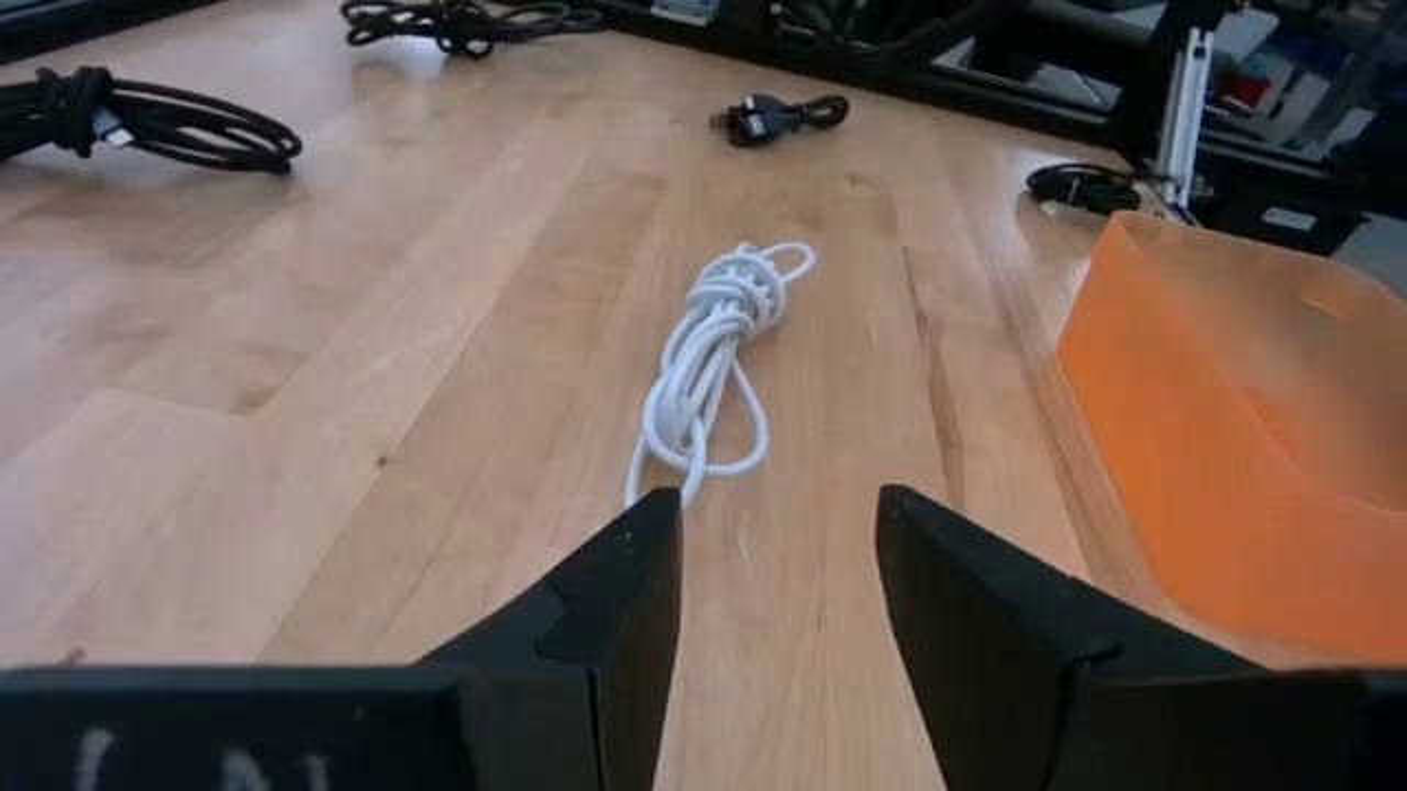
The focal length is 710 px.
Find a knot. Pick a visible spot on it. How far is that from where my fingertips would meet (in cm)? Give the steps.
Where the fingertips would meet: at (775, 527), depth ~ 11.0 cm
Knot: at (75, 95), depth ~ 28.6 cm
Ahead = object depth - fingertip depth = 28.6 - 11.0 = 17.6 cm
Right of the fingertips ~ -26.7 cm
Down from the fingertips ~ -14.4 cm
Total distance = sqrt(ahead**2 + right**2 + down**2) = sqrt(17.6**2 + (-26.7)**2 + (-14.4)**2) = 35.1 cm
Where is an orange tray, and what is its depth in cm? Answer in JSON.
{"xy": [1267, 493], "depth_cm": 20.5}
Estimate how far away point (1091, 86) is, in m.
0.777
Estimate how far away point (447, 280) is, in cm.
30.1
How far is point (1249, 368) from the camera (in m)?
0.345
